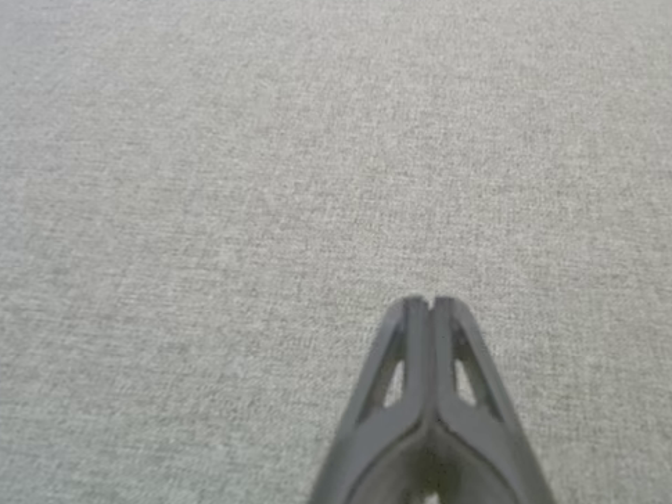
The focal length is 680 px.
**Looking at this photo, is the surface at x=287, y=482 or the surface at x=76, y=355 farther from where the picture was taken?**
surface at x=76, y=355

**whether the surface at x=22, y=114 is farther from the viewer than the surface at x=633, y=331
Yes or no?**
yes

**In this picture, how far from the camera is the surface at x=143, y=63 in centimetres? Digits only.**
26.8

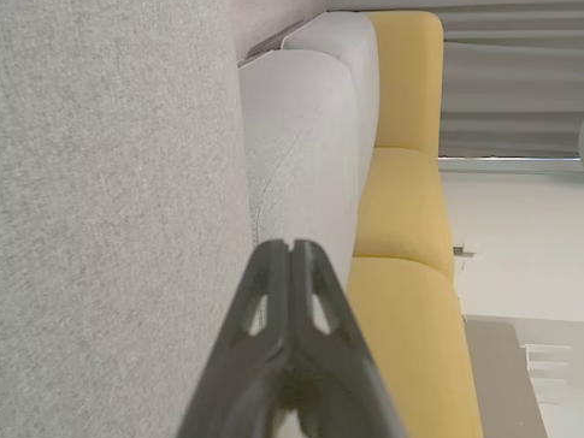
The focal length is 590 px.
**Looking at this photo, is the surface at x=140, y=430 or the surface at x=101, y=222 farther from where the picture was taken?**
surface at x=140, y=430

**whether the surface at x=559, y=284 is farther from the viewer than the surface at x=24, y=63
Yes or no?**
yes

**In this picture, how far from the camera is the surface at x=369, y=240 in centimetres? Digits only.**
186.8

